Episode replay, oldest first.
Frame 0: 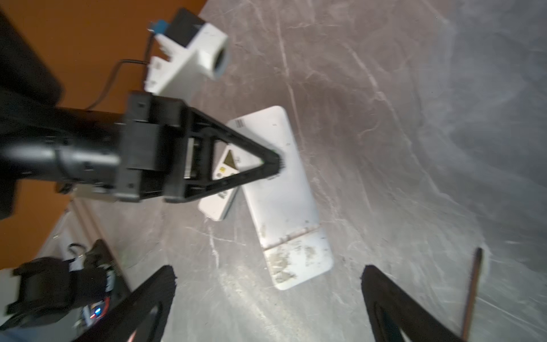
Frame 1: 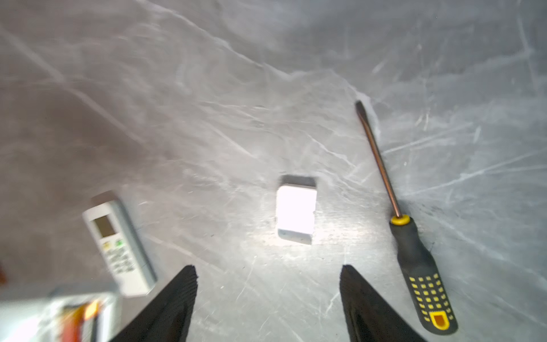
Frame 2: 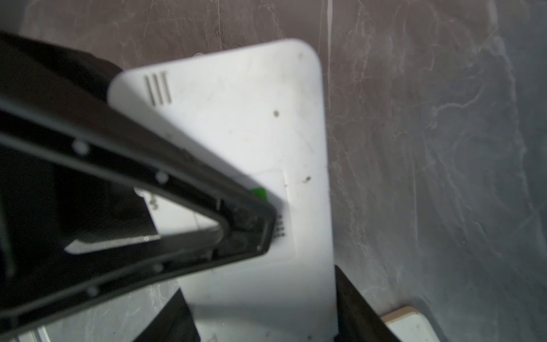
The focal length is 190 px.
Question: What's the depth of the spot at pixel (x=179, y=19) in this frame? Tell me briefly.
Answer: About 22.8 centimetres.

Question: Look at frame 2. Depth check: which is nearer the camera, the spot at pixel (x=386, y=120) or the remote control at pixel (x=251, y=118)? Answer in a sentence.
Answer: The remote control at pixel (x=251, y=118) is closer to the camera.

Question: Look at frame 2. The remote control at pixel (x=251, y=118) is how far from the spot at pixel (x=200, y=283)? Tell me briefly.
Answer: About 5.4 centimetres apart.

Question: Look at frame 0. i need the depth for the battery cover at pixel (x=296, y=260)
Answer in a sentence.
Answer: I'd say 15.9 centimetres.

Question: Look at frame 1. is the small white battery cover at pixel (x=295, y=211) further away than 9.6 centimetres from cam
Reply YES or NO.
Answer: YES

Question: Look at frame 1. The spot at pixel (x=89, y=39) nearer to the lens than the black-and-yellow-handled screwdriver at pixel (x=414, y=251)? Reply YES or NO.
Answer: NO

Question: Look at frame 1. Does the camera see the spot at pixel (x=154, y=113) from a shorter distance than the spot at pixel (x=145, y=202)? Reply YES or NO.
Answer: YES

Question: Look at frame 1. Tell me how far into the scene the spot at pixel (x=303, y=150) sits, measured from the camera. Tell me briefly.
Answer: 18.1 centimetres from the camera.

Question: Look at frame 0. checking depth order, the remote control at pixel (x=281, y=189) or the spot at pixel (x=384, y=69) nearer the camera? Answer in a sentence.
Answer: I'd say the remote control at pixel (x=281, y=189).

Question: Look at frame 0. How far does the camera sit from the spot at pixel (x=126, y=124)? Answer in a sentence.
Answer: I'd say 11.4 centimetres.

